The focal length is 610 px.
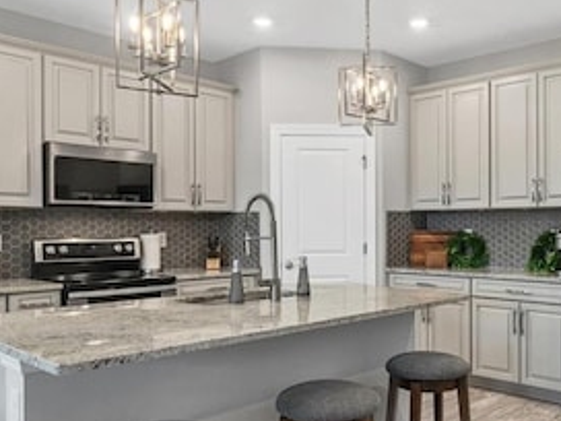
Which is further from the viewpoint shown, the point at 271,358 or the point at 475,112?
the point at 475,112

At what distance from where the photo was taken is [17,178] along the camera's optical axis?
14.5ft

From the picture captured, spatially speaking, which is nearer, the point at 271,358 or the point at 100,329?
the point at 100,329

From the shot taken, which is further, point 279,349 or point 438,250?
point 438,250

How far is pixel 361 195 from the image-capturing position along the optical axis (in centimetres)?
512

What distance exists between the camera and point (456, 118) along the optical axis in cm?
503

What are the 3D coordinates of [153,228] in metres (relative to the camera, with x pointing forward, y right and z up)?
(5.41, -1.01, -0.15)

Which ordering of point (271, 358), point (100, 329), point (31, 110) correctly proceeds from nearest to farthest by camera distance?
point (100, 329) < point (271, 358) < point (31, 110)

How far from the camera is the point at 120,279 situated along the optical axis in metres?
4.51

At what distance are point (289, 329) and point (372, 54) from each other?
358 centimetres

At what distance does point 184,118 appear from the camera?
17.1ft

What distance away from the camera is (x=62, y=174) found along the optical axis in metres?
4.52

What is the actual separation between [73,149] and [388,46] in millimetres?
2526

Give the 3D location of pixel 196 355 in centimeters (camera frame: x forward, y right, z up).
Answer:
(242, -30, -56)

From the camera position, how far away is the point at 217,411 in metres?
2.49

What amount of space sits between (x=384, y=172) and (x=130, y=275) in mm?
2146

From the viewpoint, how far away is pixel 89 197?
4.64 metres

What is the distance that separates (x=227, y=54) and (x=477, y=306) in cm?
304

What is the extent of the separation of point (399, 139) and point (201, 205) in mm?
1775

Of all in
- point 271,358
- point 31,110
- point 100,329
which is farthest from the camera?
point 31,110

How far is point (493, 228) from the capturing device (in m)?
5.11

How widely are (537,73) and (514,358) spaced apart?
7.12 feet

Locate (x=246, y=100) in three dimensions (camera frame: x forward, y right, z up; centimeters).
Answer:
(541, -25, 94)
